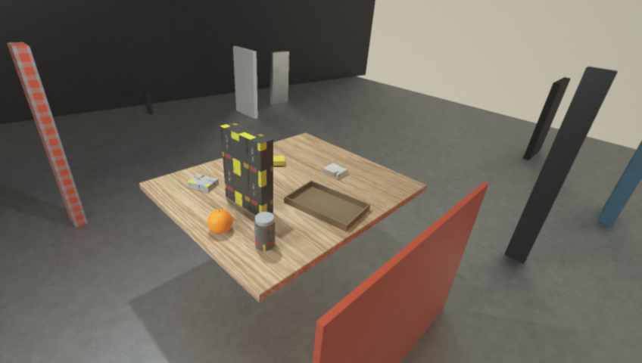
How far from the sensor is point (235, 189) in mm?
1237

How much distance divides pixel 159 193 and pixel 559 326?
6.227ft

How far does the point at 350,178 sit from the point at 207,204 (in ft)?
2.023

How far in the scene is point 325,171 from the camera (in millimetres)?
1508

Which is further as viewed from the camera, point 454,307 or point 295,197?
point 454,307

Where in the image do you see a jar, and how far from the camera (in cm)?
(265, 231), 100.3 cm

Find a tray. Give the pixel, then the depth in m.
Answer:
(328, 205), 1.292 m

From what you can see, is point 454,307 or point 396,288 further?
point 454,307

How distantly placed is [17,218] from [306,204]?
191.6 centimetres

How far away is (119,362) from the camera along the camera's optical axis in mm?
1318

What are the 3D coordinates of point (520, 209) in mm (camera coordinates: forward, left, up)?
(2525, -1488, -212)

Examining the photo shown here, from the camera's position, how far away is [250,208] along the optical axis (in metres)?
1.216

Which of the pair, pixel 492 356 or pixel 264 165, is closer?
pixel 264 165

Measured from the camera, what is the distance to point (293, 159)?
5.315 ft

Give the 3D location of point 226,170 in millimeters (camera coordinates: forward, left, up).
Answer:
(1230, 342, 40)

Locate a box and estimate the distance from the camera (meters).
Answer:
(335, 171), 1.490 meters

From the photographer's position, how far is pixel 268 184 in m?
1.150

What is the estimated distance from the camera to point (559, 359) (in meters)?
1.464

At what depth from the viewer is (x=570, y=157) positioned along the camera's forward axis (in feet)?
5.465

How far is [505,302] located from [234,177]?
1.490 meters
